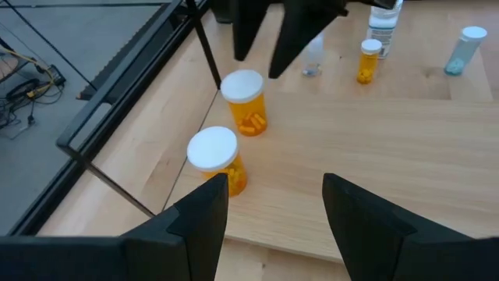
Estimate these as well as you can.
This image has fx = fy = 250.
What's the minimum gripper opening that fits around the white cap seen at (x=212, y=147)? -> 4.5 cm
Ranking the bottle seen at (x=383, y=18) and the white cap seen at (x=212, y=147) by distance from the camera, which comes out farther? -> the bottle
